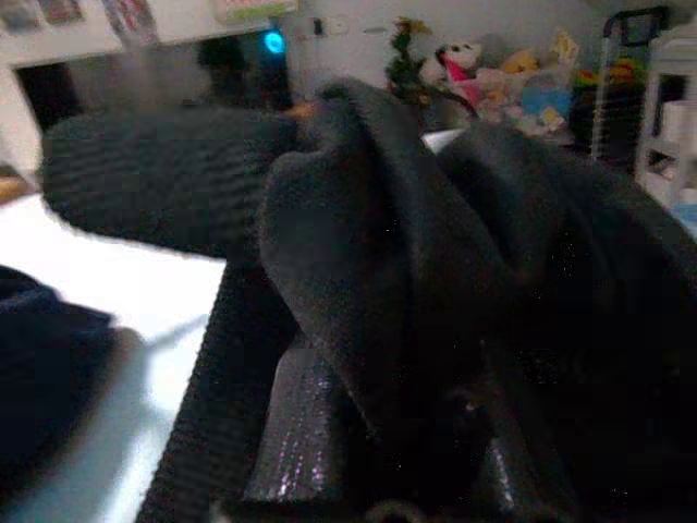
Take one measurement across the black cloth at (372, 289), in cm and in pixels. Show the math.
Real span: about 5.3 cm
Edge pixels: (366, 87), (377, 447)
Span in the image = sqrt((377 - 366)^2 + (447 - 87)^2) = 360 px
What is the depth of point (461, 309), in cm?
5.9
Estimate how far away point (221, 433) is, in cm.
7.5
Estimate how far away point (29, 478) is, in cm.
15.6
